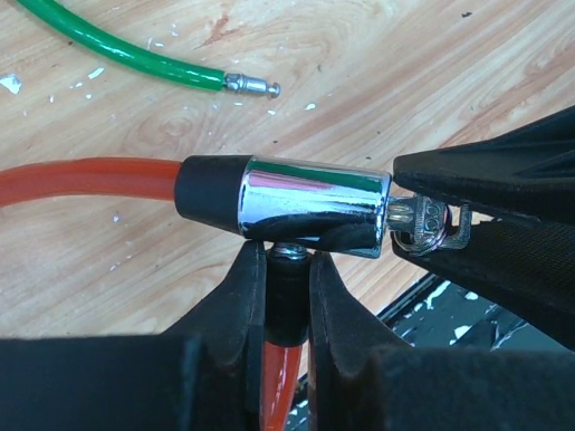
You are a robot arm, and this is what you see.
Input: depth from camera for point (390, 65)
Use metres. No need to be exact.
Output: 0.32 metres
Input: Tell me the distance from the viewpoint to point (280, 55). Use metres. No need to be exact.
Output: 0.29 metres
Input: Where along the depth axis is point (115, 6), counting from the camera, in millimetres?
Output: 258 millimetres
